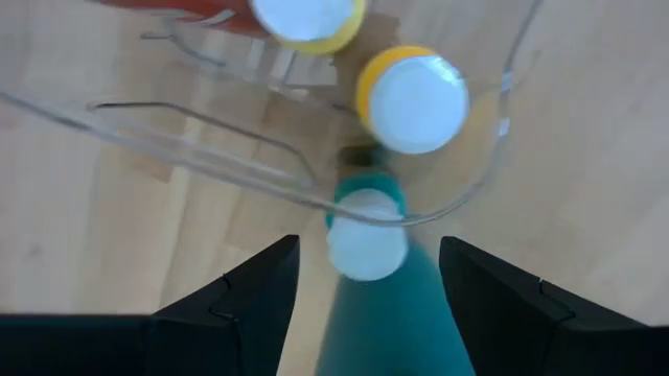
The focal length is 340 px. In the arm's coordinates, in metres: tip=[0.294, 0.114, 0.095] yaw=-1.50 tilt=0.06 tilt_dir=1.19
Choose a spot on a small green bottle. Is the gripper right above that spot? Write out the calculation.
Small green bottle: at (366, 235)
Spot straight below the gripper: (368, 243)
Error right in the picture: about -0.001 m
Error up in the picture: about 0.003 m
Picture right, in the arm's axes = (cos(yaw), sin(yaw)) = (cos(-1.50), sin(-1.50)) = (0.071, -0.997)
Picture up, in the arm's axes = (-sin(yaw), cos(yaw)) = (0.997, 0.071)
Move = error right * picture right + error up * picture up = -0.001 * (0.071, -0.997) + 0.003 * (0.997, 0.071) = (0.003, 0.001) m
Goal = tip + move = (0.294, 0.114) + (0.003, 0.001) = (0.297, 0.115) m
Length of the move = sqrt(0.003^2 + 0.001^2) = 0.003 m
Lined up (within 0.02 m)? 0.003 < 0.02, so yes
